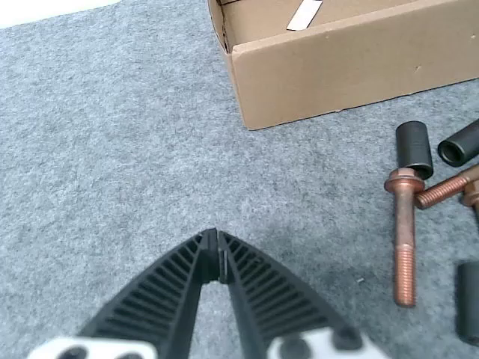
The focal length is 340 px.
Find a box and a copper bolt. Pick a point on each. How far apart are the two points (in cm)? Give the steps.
Box: at (364, 51), depth ≈ 20.1 cm
Copper bolt: at (403, 182), depth ≈ 18.8 cm
Difference in the image plane ≈ 7.9 cm
Depth difference = 20.1 − 18.8 = 1.3 cm
Straight-line distance = √(difference in the image plane² + depth difference²) = √(7.9² + 1.3²) = 8.0 cm
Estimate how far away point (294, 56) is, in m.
0.197
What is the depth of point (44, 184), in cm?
24.7
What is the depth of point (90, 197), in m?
0.233
